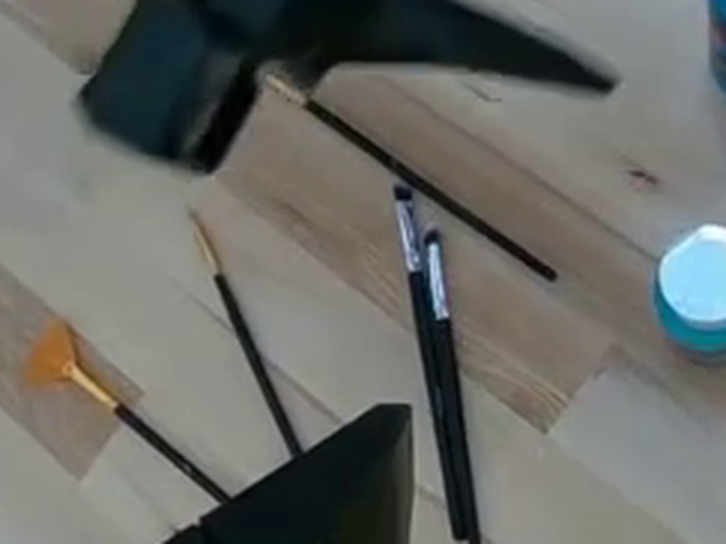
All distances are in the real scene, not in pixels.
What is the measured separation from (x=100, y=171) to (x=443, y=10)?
0.271 m

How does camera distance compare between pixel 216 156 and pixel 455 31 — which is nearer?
pixel 455 31

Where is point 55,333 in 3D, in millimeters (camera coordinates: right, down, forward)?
(-130, 27, 446)

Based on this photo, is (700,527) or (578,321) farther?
(578,321)

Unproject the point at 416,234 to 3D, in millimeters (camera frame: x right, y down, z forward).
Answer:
(23, -15, 391)

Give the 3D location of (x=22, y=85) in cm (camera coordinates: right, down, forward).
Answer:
(-15.4, -8.6, 48.0)

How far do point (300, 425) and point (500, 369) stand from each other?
85mm

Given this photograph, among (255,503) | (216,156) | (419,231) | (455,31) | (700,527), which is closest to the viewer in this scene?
(255,503)

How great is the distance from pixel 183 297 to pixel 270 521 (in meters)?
0.355

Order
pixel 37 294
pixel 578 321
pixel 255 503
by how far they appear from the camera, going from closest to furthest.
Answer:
1. pixel 255 503
2. pixel 578 321
3. pixel 37 294

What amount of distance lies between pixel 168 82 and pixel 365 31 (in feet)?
0.140

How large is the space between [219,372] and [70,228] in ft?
0.330

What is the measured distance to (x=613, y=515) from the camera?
1.123 feet

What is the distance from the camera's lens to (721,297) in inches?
9.80

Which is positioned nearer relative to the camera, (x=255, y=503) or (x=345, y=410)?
(x=255, y=503)

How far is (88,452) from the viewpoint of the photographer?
428 millimetres

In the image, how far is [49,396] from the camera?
44.1cm

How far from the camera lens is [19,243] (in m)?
0.463

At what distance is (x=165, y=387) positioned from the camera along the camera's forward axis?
0.421 meters

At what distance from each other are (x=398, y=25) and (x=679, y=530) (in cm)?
21.5

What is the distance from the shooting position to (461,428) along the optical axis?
0.367 m

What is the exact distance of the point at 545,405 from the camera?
0.360 m

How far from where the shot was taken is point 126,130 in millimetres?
209
